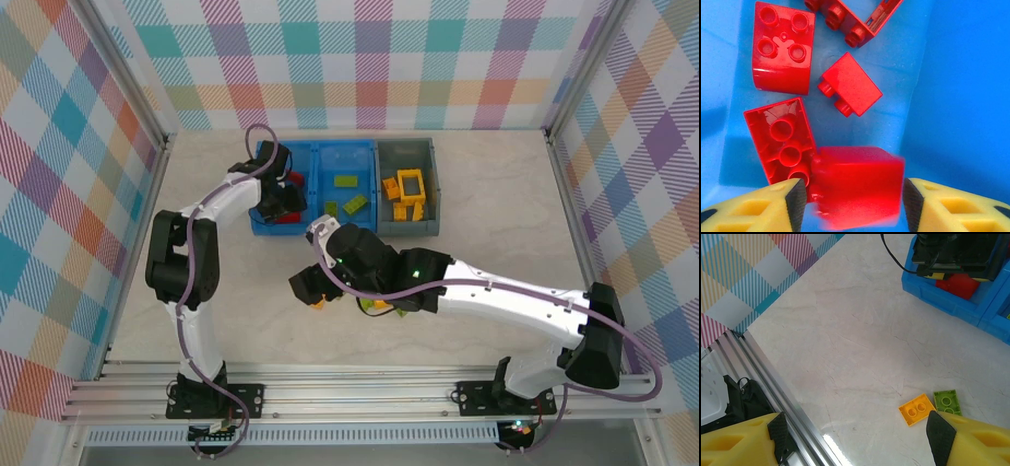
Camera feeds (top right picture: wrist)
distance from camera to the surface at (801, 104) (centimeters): 10.7
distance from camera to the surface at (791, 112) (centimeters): 11.5
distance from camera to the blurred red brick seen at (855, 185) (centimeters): 9.0
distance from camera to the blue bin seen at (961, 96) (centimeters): 10.2
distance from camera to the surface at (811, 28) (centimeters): 10.5
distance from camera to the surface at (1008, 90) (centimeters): 7.9
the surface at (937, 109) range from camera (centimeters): 11.9
